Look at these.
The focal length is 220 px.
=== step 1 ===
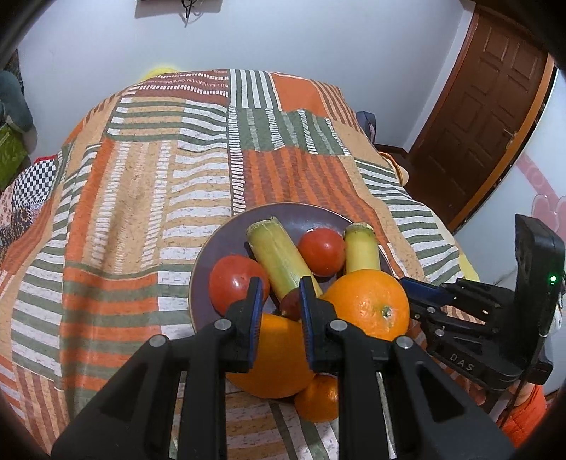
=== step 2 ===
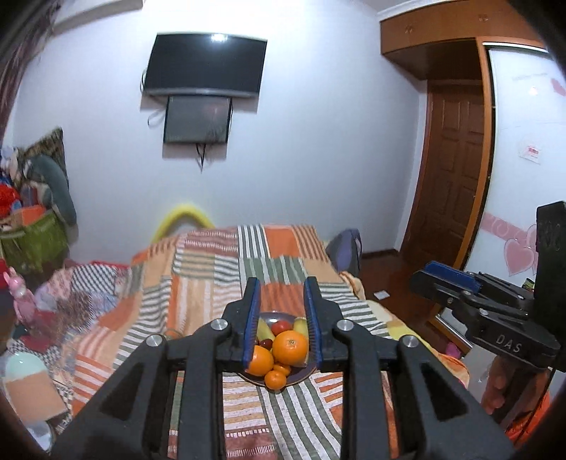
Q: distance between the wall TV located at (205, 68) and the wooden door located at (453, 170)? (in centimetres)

roughly 216.5cm

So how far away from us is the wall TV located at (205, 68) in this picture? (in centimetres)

roughly 97.6cm

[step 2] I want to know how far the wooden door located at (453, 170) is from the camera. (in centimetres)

roughly 152.8cm

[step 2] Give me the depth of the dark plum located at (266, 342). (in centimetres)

roughly 36.7cm

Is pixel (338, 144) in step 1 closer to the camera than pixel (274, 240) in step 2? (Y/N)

Y

